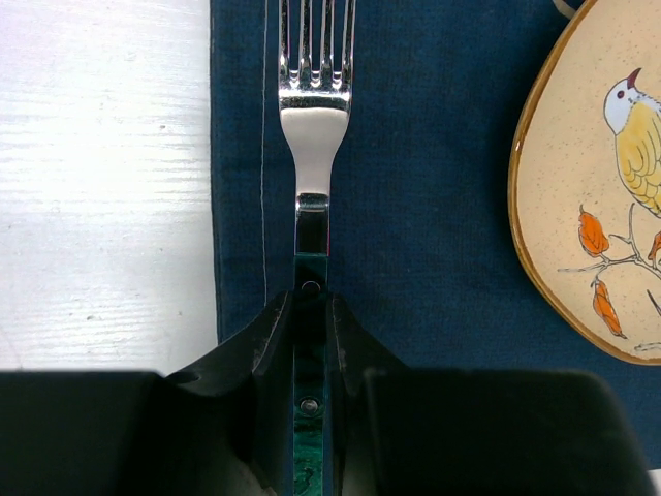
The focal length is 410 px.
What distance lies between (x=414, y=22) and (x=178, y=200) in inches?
4.77

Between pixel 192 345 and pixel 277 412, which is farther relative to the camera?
pixel 192 345

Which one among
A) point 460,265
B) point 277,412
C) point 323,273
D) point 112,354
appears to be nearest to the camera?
point 277,412

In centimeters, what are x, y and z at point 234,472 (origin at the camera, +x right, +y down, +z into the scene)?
(-1.4, 3.4, 6.3)

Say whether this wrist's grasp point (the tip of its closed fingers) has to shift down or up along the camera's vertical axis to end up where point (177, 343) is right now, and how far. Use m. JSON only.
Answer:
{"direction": "down", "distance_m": 0.022}

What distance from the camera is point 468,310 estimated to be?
0.20 m

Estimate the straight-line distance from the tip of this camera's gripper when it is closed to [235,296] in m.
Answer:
0.04

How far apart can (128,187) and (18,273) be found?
55mm

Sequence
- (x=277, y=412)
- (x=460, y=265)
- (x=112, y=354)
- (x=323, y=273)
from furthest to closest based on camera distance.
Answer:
(x=460, y=265) → (x=112, y=354) → (x=323, y=273) → (x=277, y=412)

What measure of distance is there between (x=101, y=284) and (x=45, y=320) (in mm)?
27

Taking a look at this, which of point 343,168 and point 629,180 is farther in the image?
point 629,180

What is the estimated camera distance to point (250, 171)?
16.4 centimetres

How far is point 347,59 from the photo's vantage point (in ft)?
0.41

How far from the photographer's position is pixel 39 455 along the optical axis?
3.0 cm

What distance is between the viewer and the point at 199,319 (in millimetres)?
175

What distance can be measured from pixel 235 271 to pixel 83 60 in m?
0.10

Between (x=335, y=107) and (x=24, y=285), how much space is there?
0.14m

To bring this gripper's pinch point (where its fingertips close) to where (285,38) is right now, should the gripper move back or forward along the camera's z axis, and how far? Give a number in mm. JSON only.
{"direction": "back", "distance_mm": 24}

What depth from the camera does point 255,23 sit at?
15.2 centimetres

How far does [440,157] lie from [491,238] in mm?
47

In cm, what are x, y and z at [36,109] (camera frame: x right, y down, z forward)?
(-10.6, -5.3, 14.6)

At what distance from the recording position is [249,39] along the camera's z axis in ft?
0.50

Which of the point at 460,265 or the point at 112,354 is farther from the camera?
the point at 460,265

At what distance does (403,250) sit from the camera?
18.4 centimetres

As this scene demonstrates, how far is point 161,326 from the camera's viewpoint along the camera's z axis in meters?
0.17

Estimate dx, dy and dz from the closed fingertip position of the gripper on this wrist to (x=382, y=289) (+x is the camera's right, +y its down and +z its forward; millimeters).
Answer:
(31, -1, 36)

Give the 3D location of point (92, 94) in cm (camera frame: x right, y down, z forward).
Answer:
(-8.7, -6.0, 14.9)
